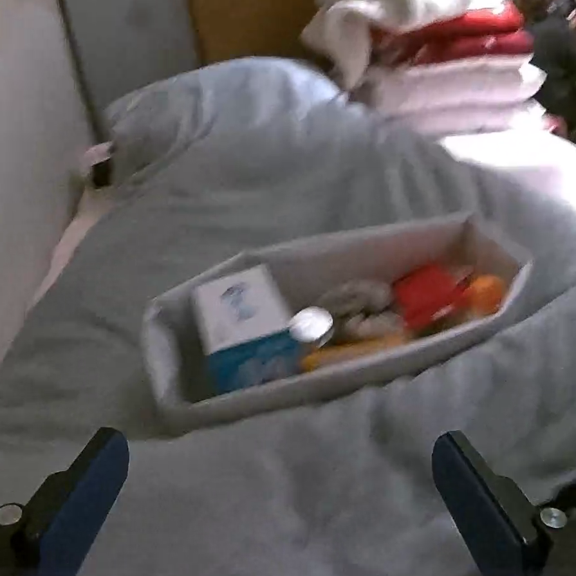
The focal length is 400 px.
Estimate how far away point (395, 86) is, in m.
0.87
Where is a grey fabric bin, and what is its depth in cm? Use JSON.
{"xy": [311, 266], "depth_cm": 36.7}
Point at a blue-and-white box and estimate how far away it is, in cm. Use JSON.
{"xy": [244, 315], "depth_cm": 28.9}
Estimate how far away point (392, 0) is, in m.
0.71
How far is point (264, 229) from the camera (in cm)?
49.3
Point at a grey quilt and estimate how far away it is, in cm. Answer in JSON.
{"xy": [276, 565], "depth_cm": 17.5}
